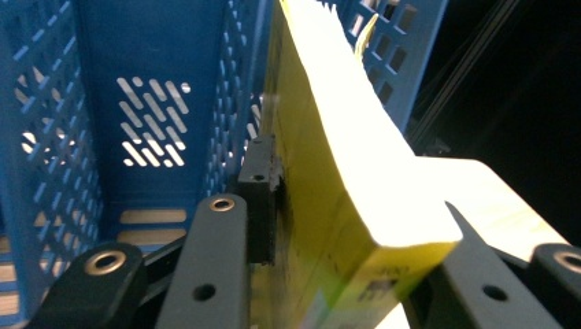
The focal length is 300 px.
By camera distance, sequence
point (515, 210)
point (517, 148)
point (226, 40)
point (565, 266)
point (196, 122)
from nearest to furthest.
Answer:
1. point (565, 266)
2. point (226, 40)
3. point (196, 122)
4. point (515, 210)
5. point (517, 148)

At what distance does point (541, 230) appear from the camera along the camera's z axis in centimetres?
46.2

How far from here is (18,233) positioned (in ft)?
0.36

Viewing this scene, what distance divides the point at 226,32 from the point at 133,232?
19.4cm

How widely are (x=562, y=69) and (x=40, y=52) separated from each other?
153.8 cm

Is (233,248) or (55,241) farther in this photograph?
(55,241)

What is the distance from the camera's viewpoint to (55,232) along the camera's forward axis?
0.482ft

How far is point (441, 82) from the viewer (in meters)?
1.53

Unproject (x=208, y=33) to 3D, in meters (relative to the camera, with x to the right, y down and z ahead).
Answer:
(-0.054, -0.087, 0.198)

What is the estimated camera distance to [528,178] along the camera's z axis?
47.85 inches

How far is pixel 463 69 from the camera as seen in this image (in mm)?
1362

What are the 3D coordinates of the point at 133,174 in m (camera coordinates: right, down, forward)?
(-0.138, 0.010, 0.262)

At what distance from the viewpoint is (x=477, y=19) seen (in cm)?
135.8

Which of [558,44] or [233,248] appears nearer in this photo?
[233,248]

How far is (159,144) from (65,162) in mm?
91

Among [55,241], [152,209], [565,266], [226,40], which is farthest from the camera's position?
[152,209]

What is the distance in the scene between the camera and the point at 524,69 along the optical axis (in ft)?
4.02

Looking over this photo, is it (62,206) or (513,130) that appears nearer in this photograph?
(62,206)

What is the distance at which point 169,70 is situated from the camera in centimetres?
20.9

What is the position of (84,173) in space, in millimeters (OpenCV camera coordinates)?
(-134, 6, 193)

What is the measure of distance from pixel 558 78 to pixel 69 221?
154.2 centimetres

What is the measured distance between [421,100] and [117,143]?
170.3 centimetres

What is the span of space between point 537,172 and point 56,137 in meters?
1.53
